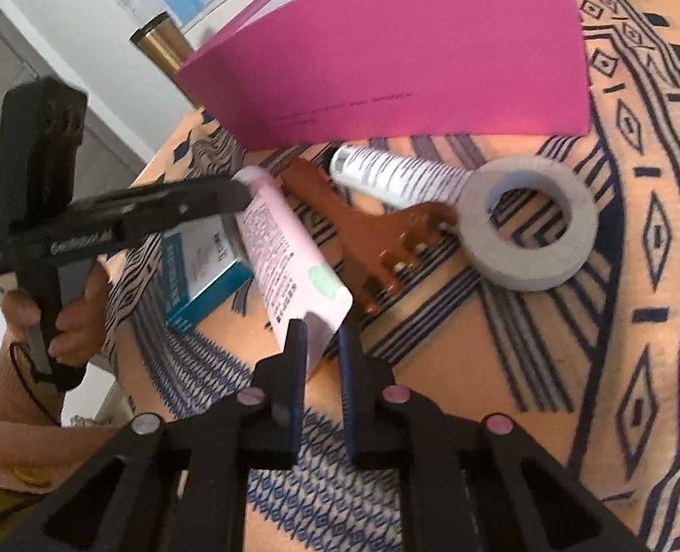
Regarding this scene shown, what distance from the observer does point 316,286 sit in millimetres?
132

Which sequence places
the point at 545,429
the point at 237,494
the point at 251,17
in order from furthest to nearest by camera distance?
the point at 251,17, the point at 545,429, the point at 237,494

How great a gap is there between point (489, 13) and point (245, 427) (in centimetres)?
16.6

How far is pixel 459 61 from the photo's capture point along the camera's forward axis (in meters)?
0.128

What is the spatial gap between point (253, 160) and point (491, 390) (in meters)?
0.258

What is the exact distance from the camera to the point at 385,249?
0.142 meters

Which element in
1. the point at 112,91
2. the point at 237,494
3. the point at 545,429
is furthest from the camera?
the point at 112,91

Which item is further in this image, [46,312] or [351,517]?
[46,312]

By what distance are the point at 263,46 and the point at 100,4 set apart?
87.0 cm

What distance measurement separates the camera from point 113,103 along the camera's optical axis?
1019 mm

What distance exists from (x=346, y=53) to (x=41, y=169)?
0.177 metres

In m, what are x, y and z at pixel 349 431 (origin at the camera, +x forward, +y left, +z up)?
(0.077, -0.003, -0.038)

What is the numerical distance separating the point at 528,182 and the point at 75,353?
0.280m

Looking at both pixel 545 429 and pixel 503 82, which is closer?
pixel 545 429

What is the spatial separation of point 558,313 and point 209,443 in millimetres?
114

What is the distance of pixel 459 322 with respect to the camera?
12.3 centimetres

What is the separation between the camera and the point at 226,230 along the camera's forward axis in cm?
20.8

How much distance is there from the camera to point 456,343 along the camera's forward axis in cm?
11.9

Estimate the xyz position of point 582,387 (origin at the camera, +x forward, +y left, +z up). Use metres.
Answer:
(0.086, -0.079, -0.038)

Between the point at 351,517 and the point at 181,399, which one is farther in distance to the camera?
the point at 181,399

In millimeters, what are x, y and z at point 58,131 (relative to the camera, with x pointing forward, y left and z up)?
(133, 164, 80)

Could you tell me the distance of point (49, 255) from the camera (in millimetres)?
115

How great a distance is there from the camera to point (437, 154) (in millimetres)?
173
